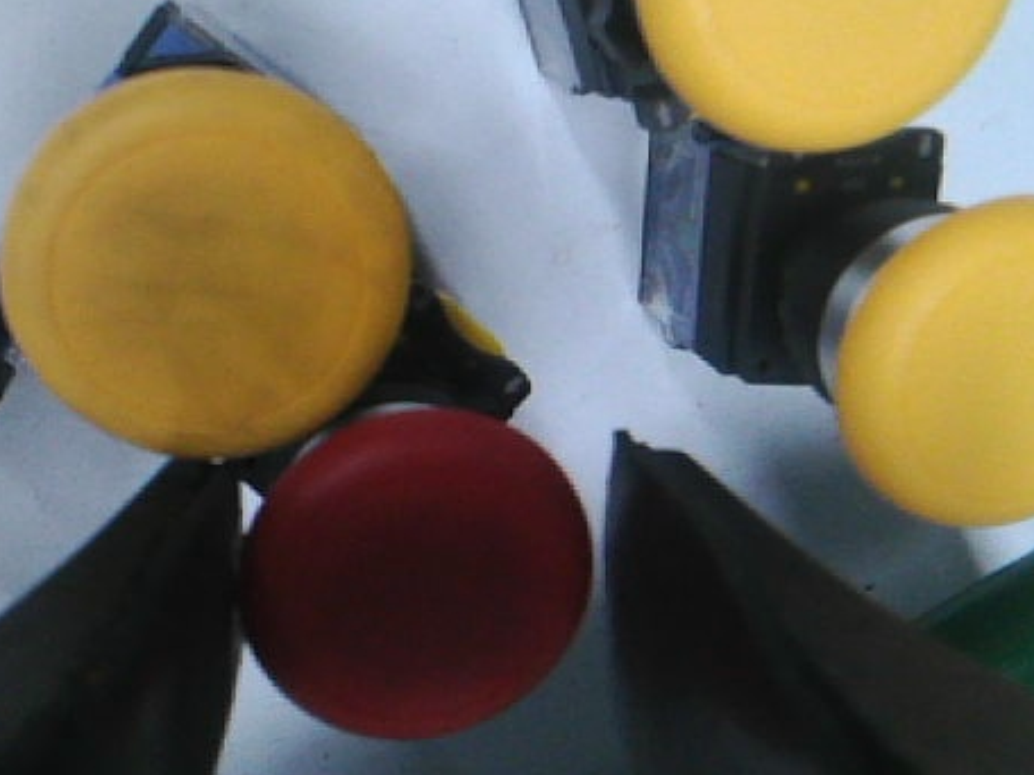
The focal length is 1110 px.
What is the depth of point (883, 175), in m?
0.151
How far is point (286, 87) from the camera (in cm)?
10.4
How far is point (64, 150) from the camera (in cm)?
10.0
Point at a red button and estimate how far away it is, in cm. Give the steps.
Position in the image: (418, 554)
Endpoints: (243, 574), (590, 574)
Span in pixels = 590 - 243 = 347 px
Real span ≈ 3.7 cm
Distance from the camera = focal length · real span / span in pixels = 1110 · 3.7 / 347 = 11.8 cm
